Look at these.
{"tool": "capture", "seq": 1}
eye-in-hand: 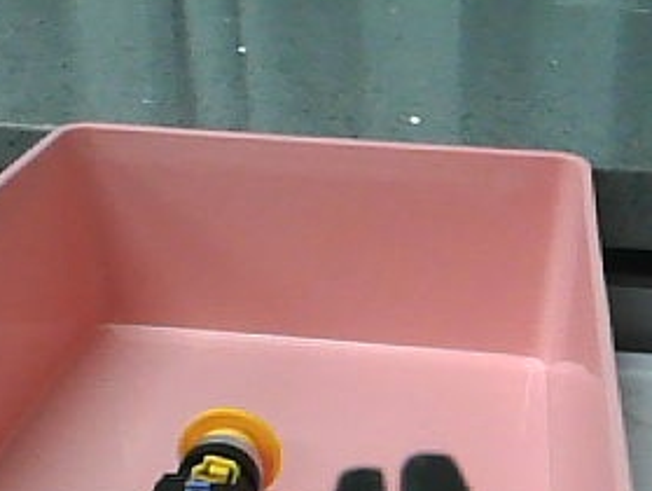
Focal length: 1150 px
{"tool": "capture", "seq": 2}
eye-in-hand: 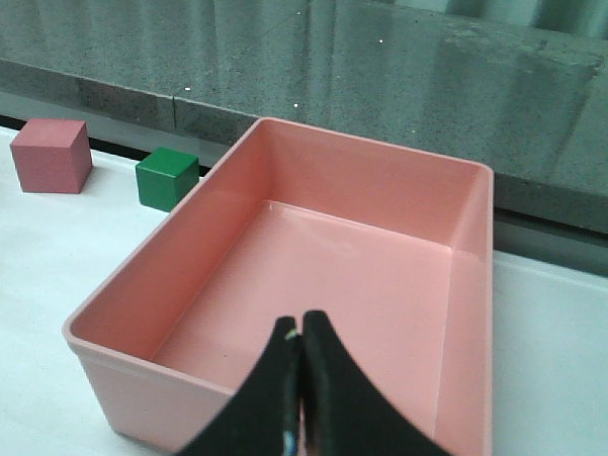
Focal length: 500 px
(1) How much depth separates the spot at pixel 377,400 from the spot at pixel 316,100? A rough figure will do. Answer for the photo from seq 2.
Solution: 51 cm
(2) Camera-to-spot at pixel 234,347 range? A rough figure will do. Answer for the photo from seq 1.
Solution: 54 cm
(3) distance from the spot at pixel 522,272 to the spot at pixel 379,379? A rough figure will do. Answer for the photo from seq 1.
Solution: 8 cm
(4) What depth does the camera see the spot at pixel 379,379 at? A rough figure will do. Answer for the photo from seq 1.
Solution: 51 cm
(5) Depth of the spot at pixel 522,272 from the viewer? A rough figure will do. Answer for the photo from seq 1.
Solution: 52 cm
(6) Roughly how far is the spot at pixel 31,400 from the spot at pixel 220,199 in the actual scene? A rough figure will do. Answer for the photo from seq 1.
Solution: 12 cm
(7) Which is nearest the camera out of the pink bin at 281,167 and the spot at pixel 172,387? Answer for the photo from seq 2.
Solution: the spot at pixel 172,387
